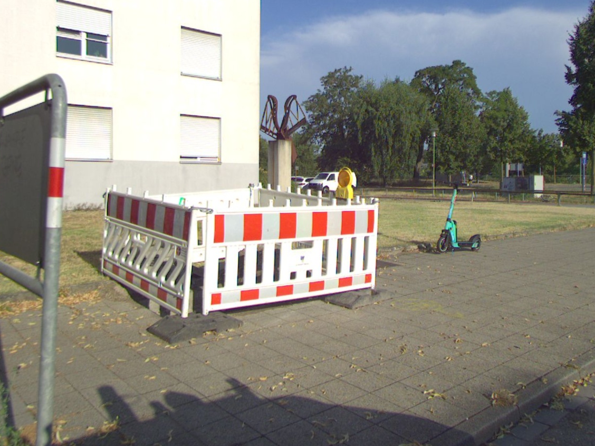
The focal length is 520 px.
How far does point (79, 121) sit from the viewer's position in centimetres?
1433

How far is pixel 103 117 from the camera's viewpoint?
14786 mm

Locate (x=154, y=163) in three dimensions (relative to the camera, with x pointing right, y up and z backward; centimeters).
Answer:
(-436, 176, -1579)

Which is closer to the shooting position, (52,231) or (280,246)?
(280,246)

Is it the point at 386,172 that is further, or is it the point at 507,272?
the point at 386,172

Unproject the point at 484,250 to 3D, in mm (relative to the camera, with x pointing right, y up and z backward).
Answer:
(3414, -469, -9678)

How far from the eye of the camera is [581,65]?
108ft

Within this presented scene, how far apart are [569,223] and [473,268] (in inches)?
309

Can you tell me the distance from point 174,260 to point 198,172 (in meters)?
11.0

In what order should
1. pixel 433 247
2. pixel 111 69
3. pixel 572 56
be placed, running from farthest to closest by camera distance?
pixel 572 56 > pixel 111 69 > pixel 433 247

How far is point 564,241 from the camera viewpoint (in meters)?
11.1

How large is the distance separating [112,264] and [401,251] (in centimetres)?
502

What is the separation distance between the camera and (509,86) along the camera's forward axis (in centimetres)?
6112

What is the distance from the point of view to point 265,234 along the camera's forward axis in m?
5.05

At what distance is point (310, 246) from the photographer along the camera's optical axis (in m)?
6.80

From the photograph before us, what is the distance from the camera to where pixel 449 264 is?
8.09 m

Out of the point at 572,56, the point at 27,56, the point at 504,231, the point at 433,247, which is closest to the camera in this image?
the point at 433,247

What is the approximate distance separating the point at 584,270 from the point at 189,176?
11.8 meters

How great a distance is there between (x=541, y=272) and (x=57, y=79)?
12.5m

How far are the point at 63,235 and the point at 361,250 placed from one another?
5331 millimetres

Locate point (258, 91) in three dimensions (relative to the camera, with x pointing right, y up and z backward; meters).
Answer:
(-1.39, 4.47, -18.14)

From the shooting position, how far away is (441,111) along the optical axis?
51634mm

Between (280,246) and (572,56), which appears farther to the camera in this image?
(572,56)
